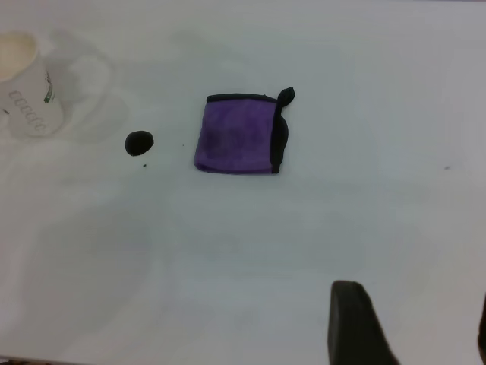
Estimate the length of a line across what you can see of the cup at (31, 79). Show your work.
Actual size ≈ 12.9 cm
Endpoints: (31, 36), (31, 135)
Size in the image = 135 - 36 = 99 px
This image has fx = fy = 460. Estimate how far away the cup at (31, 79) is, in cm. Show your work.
Depth = focal length · actual size / size in the image = 460 · 12.9 / 99 = 59.9 cm
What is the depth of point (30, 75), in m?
0.543
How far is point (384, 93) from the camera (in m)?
0.629
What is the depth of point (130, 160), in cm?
59.8
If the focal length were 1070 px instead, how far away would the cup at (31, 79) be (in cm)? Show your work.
Depth = focal length · actual size / size in the image = 1070 · 12.9 / 99 = 139.4 cm
